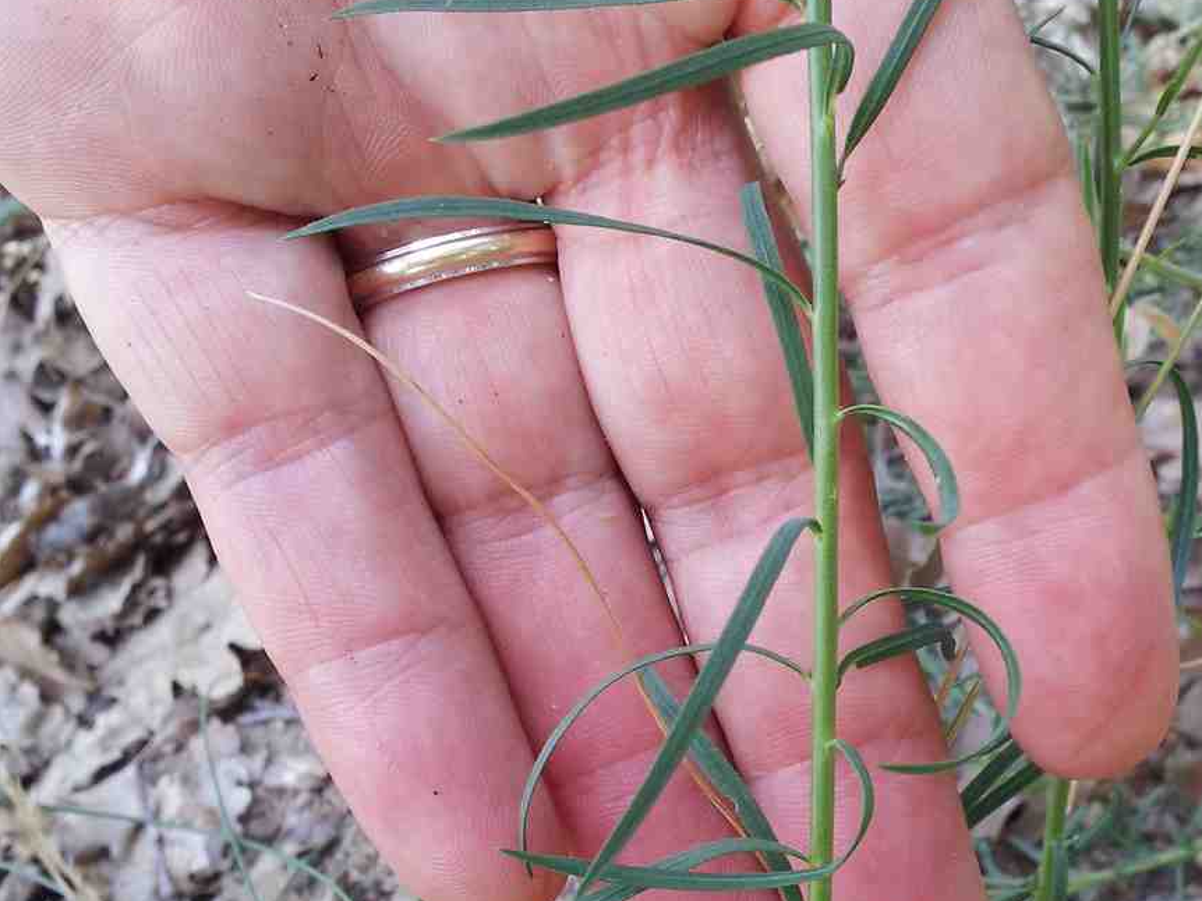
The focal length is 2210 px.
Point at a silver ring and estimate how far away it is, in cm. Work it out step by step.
Position in the image: (451, 260)
Opposite edges: (346, 286), (554, 235)
Size in the image = sqrt((554 - 346)^2 + (286 - 235)^2) = 214 px
Real size ≈ 2.3 cm
Depth = focal length * real size / size in the image = 2210 * 2.3 / 214 = 23.8 cm
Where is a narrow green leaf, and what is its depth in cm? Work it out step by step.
Position in the image: (520, 215)
Opposite edges: (286, 232), (799, 290)
Size in the image = sqrt((799 - 286)^2 + (290 - 232)^2) = 516 px
Real size ≈ 4.0 cm
Depth = focal length * real size / size in the image = 2210 * 4.0 / 516 = 17.1 cm
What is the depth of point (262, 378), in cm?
23.2
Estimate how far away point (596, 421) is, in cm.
23.6
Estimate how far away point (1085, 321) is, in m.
0.212
